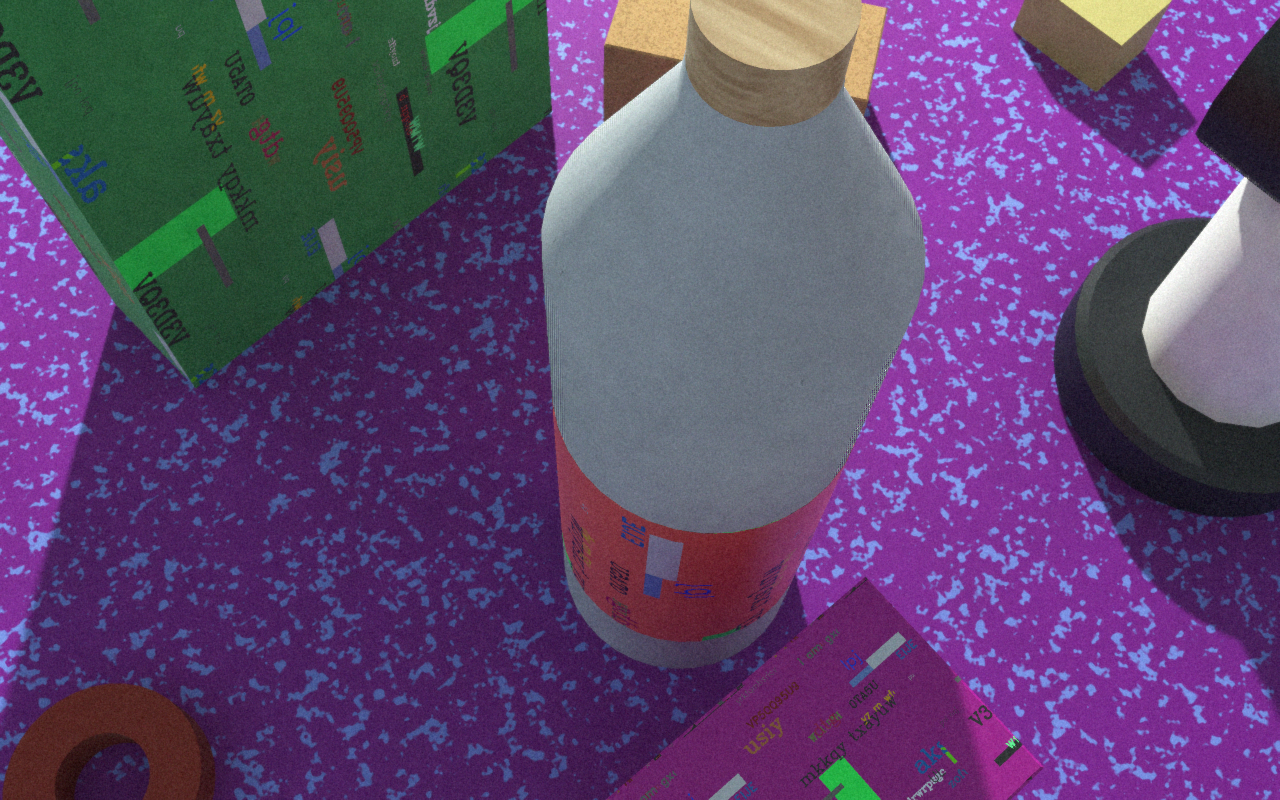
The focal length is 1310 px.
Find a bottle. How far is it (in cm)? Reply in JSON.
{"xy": [720, 325], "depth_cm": 26.9}
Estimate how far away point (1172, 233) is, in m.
0.539
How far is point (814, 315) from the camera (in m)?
0.270
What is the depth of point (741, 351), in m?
0.272
